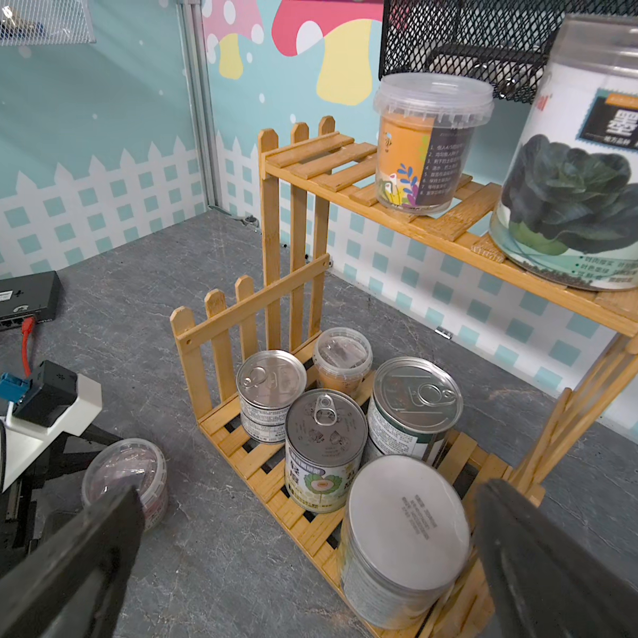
Input: Give the along-axis distance from the fingertip plane to the tin at (326, 424). (in millimeters) Digits only.
Output: 189
Input: How much further along its pointing direction must the tool tip go to reach the level of the white-lidded jar at (404, 548)? (in millimeters) Digits only.
Output: 87
Input: quick one: wrist camera frame, up or down for the fingers to point at the white-lidded jar at (404, 548)
Output: down
